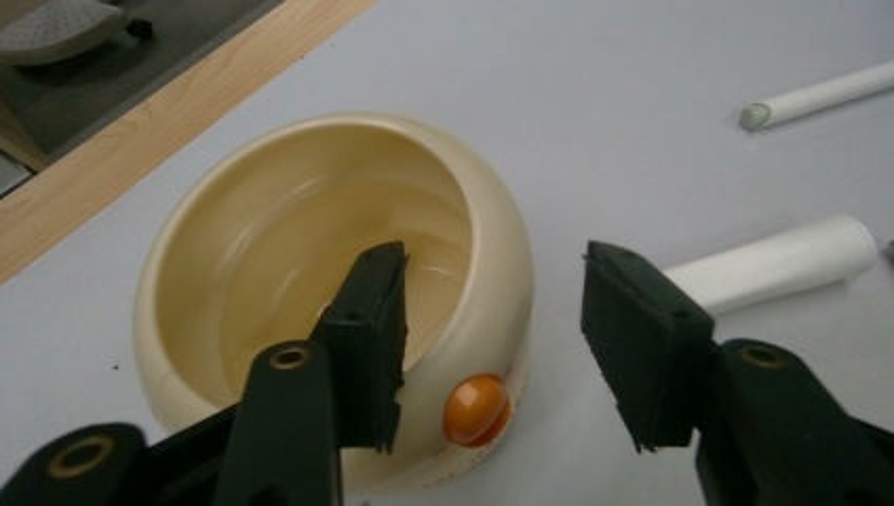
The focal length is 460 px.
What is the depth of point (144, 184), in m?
0.264
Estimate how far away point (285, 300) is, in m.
0.163
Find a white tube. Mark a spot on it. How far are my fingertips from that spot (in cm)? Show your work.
Where the fingertips would meet: pixel (486, 283), depth ≈ 11.4 cm
White tube: pixel (823, 251), depth ≈ 16.8 cm
Ahead = object depth − fingertip depth = 16.8 − 11.4 = 5.4 cm
Right of the fingertips ≈ 12.9 cm
Down from the fingertips ≈ -0.8 cm
Distance = √(ahead² + right² + down²) = √(5.4² + 12.9² + (-0.8)²) = 14.0 cm
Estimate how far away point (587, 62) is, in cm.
26.0
